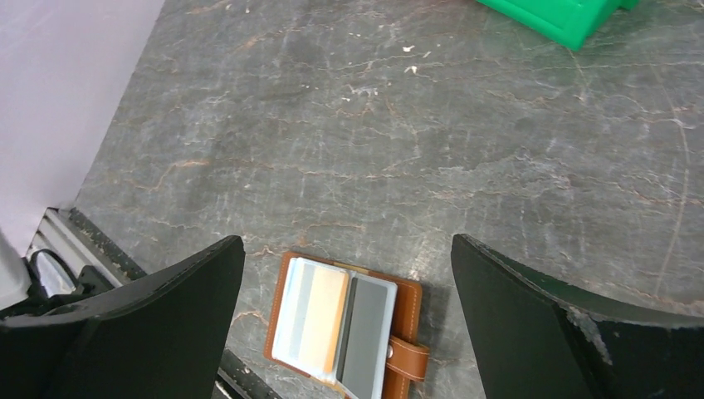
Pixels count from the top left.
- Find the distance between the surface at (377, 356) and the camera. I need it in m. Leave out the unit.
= 0.257
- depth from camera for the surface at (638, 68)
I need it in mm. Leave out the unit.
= 250
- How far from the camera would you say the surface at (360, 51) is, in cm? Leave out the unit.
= 37.6
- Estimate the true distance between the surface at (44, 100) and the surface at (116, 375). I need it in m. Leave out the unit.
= 0.730
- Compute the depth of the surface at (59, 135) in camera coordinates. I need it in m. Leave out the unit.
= 0.625
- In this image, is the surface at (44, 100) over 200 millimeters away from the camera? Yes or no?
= Yes.
